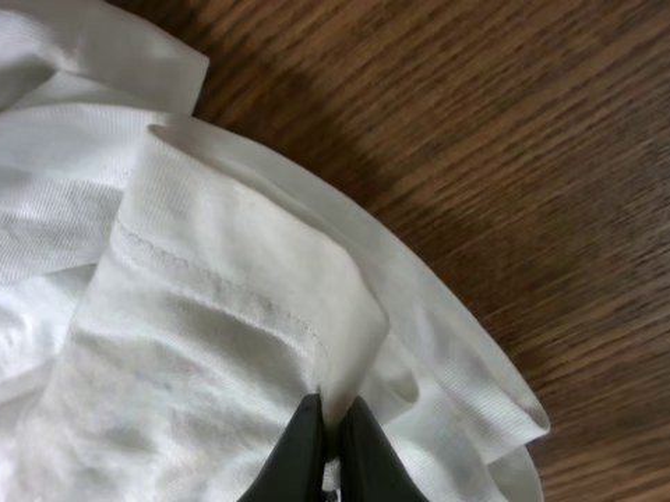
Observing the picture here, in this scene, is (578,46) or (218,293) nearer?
(578,46)

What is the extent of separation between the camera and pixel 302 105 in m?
0.095

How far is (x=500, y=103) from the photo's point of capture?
87 mm

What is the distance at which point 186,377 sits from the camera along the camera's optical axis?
0.112m

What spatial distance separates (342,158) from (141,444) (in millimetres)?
93

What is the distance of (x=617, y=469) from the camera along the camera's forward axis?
10.0cm

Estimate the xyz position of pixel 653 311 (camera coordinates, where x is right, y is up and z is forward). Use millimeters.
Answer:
(65, -12, 90)

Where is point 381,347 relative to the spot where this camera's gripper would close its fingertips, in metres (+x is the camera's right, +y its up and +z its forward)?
(0.009, 0.013, 0.004)

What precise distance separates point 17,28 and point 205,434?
0.097 meters

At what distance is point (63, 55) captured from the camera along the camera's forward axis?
88 mm

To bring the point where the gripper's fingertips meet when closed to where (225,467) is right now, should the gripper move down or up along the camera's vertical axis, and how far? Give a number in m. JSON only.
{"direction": "down", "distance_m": 0.021}

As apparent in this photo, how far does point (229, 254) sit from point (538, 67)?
7.3 centimetres

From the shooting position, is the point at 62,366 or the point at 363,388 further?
the point at 62,366

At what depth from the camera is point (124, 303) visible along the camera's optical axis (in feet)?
0.358

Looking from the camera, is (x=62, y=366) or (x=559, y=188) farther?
(x=62, y=366)

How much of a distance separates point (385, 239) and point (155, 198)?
0.050 metres

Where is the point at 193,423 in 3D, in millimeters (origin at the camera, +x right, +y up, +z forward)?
(-36, -44, 115)

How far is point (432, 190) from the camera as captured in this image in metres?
0.094

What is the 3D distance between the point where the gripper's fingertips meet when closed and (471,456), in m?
0.033

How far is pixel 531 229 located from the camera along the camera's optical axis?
0.300 ft

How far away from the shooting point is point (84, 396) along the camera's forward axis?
121mm

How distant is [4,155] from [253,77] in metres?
0.053

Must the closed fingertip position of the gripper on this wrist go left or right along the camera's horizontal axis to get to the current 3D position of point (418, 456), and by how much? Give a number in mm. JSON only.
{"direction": "right", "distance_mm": 18}

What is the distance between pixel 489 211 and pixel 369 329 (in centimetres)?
3.5

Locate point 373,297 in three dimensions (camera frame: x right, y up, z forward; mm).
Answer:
(8, -10, 95)
